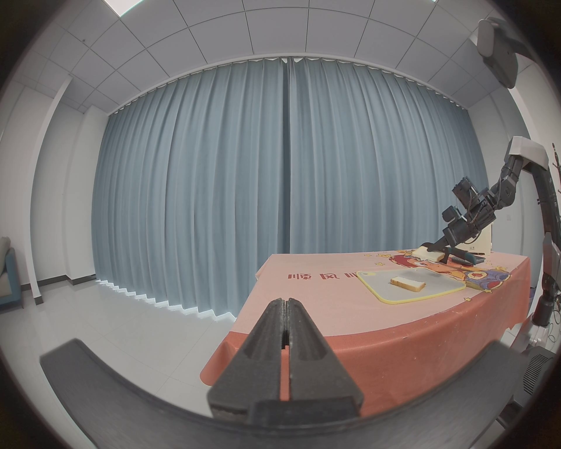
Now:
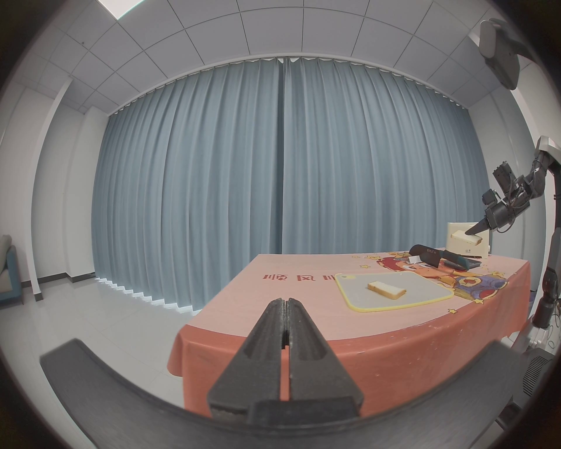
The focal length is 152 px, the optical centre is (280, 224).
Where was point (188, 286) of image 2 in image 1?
[193, 288]
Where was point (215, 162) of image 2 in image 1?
[221, 162]
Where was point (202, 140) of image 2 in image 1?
[206, 140]
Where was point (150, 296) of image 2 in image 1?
[153, 298]
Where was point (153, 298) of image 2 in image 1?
[157, 300]
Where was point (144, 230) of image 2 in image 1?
[147, 231]
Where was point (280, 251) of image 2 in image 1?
[287, 250]
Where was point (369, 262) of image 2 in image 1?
[382, 260]
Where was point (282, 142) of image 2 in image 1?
[288, 142]
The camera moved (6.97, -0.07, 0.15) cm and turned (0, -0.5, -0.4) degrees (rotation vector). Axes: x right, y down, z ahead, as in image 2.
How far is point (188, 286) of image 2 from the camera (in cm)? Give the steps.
In image 1: (193, 288)
Lens distortion: too large to triangulate
Estimated depth ≈ 133.6 cm
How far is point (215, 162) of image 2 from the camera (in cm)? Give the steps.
In image 1: (221, 162)
Lens distortion: too large to triangulate
Estimated depth ≈ 127.0 cm
